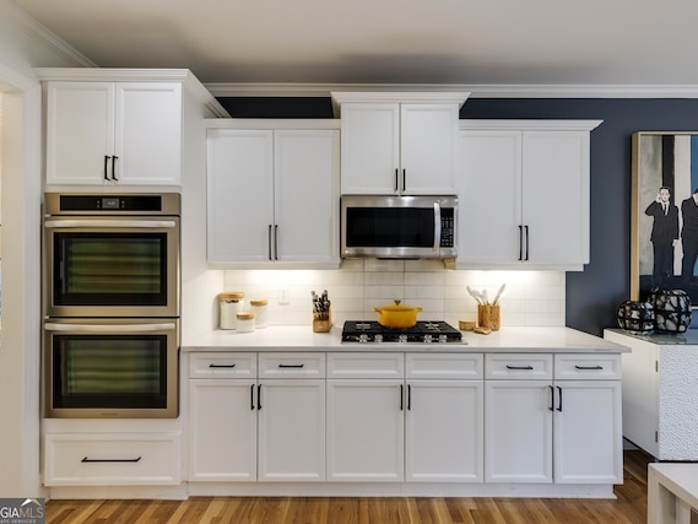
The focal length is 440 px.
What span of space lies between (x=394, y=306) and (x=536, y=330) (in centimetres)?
107

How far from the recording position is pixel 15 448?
7.88 feet

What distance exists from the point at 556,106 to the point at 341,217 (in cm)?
187

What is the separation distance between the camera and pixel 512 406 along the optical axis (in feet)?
8.26

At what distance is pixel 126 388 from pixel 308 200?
154cm

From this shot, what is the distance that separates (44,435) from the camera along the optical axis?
2.50 metres

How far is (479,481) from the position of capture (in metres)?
2.52

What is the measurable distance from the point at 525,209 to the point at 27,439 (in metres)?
3.24

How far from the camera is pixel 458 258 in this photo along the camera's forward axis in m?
2.91

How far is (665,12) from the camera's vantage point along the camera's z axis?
7.33ft

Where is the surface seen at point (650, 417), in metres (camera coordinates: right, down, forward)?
(1.96, 1.01, 2.79)

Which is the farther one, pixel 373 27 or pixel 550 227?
pixel 550 227

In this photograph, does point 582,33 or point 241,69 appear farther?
point 241,69

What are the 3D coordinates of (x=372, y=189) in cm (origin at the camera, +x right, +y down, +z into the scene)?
(15, -47, 281)

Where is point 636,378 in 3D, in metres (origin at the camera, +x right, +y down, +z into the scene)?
(1.94, 0.79, 2.91)

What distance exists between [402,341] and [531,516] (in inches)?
46.1

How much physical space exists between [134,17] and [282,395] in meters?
2.24

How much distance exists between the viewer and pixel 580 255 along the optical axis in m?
2.87

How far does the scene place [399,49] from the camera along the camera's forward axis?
2681 millimetres

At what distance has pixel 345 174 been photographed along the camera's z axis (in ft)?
9.24

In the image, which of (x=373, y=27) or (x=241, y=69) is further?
(x=241, y=69)
